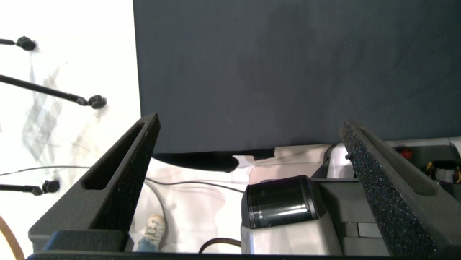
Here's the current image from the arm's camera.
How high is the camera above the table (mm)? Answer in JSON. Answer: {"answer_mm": 368}
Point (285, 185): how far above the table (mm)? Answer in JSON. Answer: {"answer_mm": 123}
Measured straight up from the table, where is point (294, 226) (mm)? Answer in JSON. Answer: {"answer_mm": 135}
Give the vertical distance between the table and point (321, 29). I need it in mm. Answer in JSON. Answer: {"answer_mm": 0}
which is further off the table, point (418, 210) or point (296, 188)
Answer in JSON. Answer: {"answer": "point (418, 210)"}
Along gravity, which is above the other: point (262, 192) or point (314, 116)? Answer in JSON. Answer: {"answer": "point (262, 192)"}
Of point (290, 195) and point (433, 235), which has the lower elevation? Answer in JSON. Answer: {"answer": "point (290, 195)"}
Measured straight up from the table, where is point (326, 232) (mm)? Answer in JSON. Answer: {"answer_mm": 130}
